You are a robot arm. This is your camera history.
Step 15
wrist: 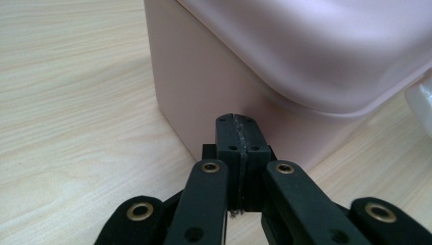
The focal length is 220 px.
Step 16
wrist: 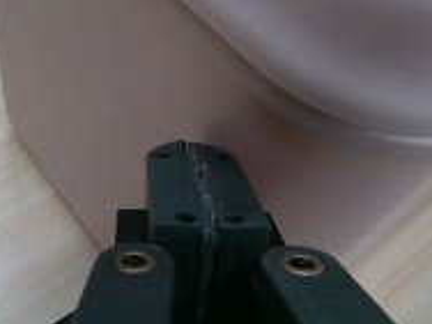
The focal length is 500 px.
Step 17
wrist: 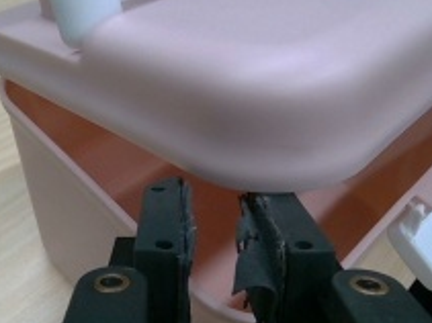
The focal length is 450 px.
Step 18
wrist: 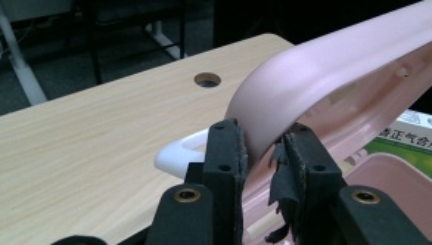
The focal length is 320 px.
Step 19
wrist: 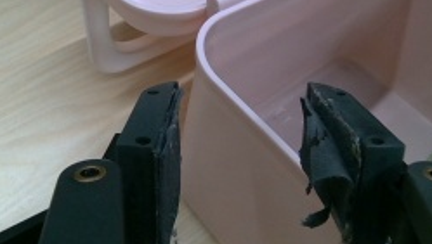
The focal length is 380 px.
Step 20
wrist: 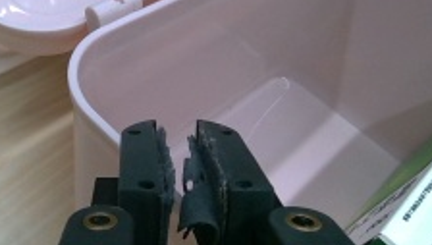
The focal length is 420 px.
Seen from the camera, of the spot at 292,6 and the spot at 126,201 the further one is the spot at 292,6.
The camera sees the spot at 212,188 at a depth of 0.089 metres.
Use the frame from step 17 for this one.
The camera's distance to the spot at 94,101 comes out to 0.131 metres.
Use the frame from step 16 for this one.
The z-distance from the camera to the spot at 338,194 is 0.091 metres.
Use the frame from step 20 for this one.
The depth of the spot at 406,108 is 0.294 metres.
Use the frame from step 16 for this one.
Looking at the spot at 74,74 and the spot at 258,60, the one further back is the spot at 74,74.
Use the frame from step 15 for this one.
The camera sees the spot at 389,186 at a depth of 0.206 metres.
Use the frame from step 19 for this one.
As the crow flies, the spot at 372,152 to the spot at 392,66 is 0.271 metres.
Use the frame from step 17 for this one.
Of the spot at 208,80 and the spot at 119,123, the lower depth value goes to the spot at 208,80.
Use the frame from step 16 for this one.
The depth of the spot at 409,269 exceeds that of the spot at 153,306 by 0.159 metres.
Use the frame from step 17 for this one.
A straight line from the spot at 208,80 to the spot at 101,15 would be 0.047 metres long.
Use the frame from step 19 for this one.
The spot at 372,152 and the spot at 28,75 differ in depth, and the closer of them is the spot at 372,152.
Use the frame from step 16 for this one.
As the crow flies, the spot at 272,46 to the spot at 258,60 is 0.003 metres.
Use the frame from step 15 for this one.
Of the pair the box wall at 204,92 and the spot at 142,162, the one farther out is the spot at 142,162.
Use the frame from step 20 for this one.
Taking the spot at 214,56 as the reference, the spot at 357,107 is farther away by 0.094 metres.
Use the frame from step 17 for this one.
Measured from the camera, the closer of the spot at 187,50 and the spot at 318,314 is the spot at 318,314.
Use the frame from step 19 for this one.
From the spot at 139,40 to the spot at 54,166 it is 0.100 metres.
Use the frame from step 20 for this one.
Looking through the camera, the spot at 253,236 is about 0.081 metres away.
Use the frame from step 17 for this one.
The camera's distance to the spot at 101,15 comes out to 0.123 metres.
